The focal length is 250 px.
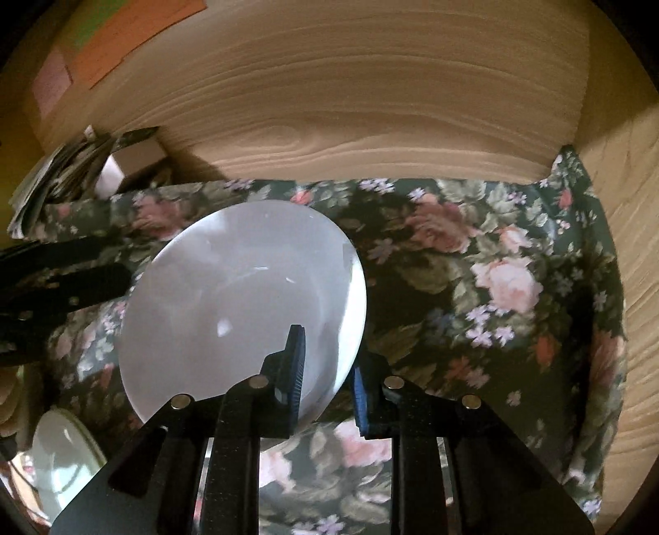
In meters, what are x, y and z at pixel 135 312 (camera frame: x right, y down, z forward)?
(-0.117, 0.025, 0.126)

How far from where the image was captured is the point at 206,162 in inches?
9.68

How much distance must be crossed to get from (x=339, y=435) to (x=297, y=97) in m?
0.242

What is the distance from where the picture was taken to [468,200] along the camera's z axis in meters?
0.197

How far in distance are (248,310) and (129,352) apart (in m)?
0.082

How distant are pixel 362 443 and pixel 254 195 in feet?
0.752

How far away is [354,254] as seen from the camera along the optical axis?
0.116m

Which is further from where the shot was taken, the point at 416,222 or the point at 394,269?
the point at 416,222

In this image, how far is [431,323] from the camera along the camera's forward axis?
14.1cm

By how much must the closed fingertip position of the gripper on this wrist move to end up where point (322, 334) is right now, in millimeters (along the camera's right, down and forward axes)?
(-1, -4, 4)

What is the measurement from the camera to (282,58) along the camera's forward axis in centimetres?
14.6

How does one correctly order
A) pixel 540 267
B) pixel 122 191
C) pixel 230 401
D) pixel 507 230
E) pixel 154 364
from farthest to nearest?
pixel 122 191
pixel 507 230
pixel 540 267
pixel 154 364
pixel 230 401

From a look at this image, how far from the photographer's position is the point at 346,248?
0.397 feet

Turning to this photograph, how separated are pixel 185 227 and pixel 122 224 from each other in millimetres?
73

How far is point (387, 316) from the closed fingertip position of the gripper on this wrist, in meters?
0.044

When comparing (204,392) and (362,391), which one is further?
(204,392)

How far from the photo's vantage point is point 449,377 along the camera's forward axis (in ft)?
0.390

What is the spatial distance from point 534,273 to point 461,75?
0.161m

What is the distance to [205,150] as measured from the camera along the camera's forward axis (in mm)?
233

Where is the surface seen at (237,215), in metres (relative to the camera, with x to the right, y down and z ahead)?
(-0.054, -0.037, 0.152)

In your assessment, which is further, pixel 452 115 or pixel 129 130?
pixel 129 130

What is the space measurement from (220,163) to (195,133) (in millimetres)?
47

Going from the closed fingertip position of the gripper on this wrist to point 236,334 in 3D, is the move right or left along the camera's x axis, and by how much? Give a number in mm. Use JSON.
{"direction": "left", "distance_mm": 55}

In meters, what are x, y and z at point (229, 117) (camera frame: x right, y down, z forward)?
(-0.089, -0.149, 0.198)

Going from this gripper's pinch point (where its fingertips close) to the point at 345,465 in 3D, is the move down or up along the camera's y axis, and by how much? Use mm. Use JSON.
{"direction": "down", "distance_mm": 62}

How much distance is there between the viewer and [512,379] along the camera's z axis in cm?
10.8

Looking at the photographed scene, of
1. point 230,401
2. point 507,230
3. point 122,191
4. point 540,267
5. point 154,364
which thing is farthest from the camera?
point 122,191
